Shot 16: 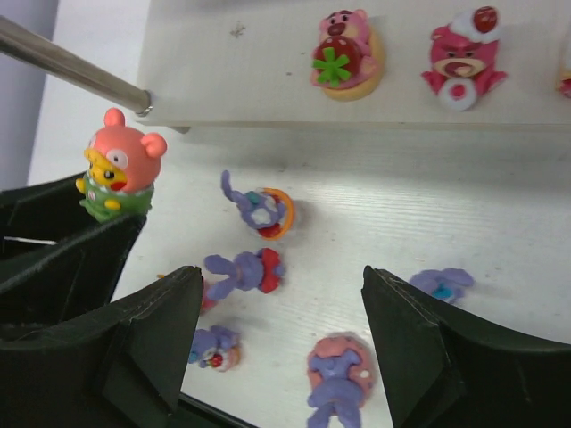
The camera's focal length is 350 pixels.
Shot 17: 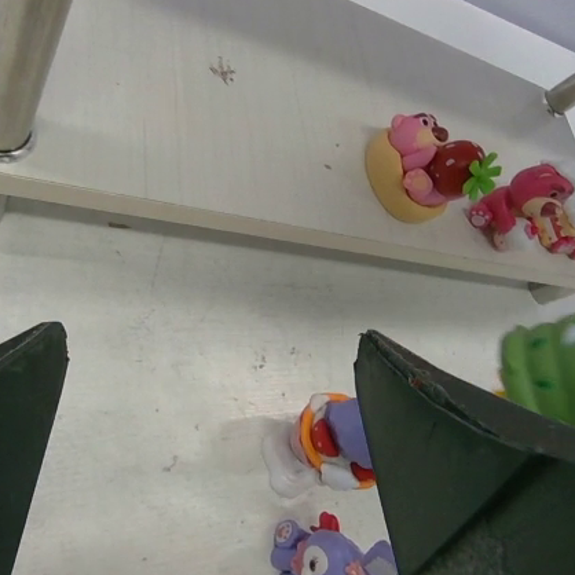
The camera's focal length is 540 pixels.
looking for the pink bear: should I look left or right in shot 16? left
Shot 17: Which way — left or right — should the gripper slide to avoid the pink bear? left
